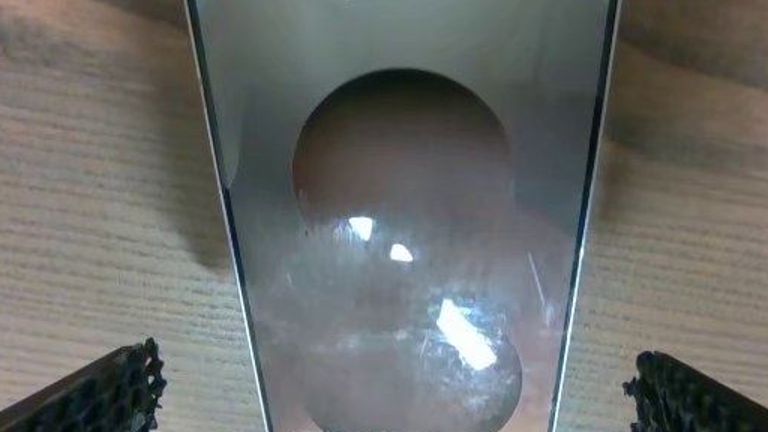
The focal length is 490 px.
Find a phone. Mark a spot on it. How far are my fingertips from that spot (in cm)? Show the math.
Where the fingertips would meet: at (402, 380), depth ≈ 9.5 cm
Phone: at (405, 54), depth ≈ 8.9 cm
Forward = object depth − fingertip depth = 8.9 − 9.5 = -0.6 cm
Right of the fingertips ≈ 0.1 cm
Down from the fingertips ≈ -6.2 cm
Straight-line distance = √(forward² + right² + down²) = √((-0.6)² + 0.1² + (-6.2)²) = 6.2 cm
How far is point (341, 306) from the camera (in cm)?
11.3
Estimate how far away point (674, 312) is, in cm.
12.5
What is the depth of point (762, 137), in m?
0.11
